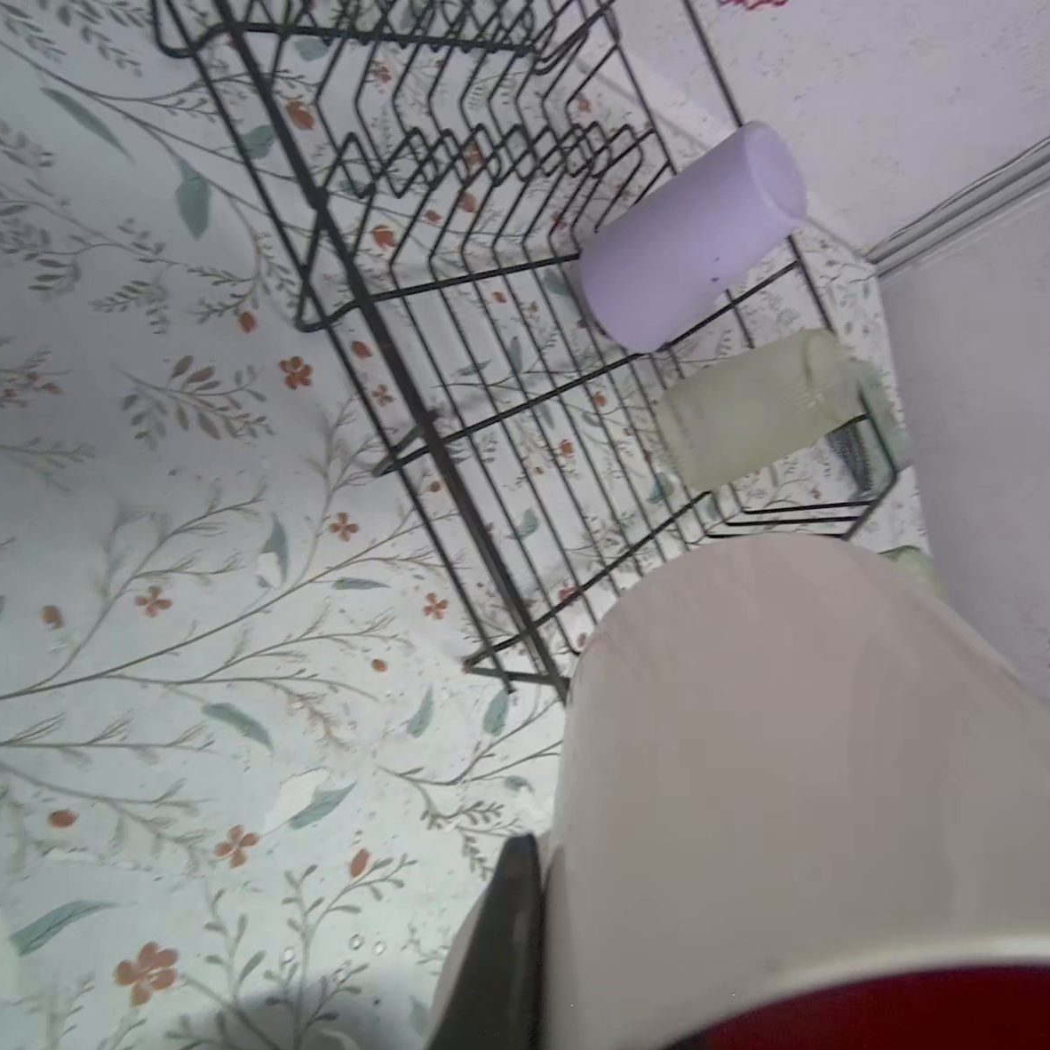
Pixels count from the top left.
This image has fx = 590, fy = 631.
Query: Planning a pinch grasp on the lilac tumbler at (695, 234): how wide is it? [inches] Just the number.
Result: 2.8
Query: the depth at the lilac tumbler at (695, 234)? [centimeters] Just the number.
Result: 35.5
